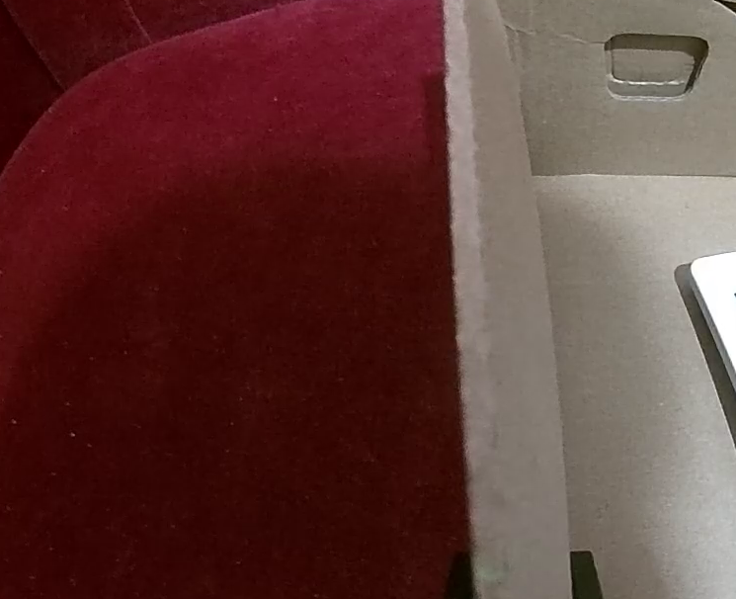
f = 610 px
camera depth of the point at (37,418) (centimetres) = 21.1
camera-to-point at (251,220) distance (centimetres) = 22.9
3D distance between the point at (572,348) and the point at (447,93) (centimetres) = 11.3
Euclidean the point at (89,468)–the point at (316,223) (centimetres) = 11.7
